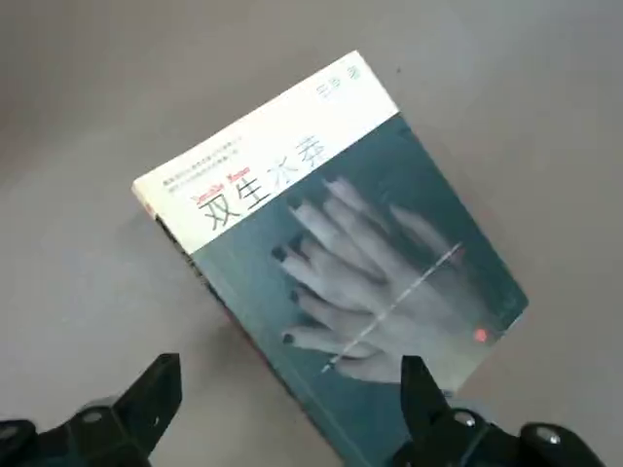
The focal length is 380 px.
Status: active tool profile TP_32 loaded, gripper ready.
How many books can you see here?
Just one.
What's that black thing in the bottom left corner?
It's one of the gripper's jaws.
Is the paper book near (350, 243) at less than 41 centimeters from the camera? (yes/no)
Yes.
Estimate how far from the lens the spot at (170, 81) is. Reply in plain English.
24.1 centimeters, roughly.
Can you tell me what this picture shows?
A book with Chinese writing and pale hands on its teal and white cover lies on a plain grey surface, with black gripper jaws at the bottom of the view.
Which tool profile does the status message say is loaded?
TP_32
